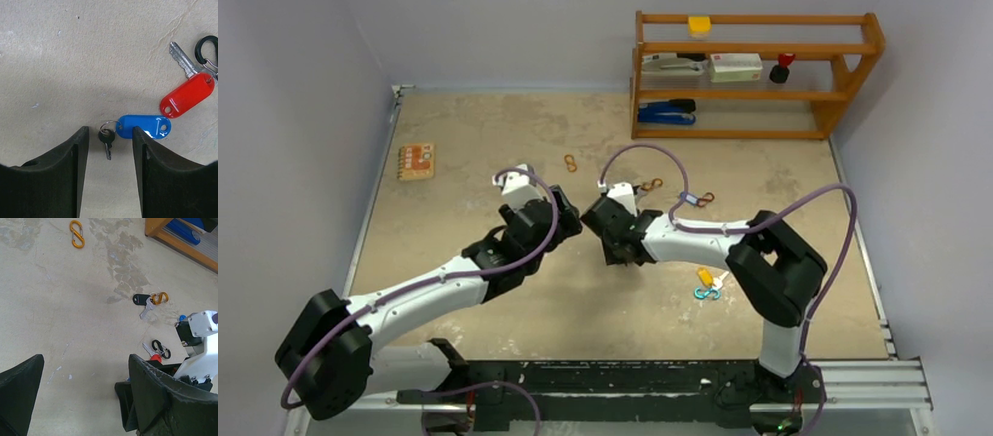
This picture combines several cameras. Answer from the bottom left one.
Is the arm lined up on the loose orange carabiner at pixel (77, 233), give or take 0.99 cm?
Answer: no
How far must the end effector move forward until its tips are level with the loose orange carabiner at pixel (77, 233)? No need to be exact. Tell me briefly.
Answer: Something like 25 cm.
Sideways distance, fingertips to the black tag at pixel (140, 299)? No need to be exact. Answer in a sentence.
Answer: It comes to 10 cm right.
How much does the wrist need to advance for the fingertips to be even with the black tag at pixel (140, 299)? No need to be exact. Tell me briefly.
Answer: Approximately 19 cm.
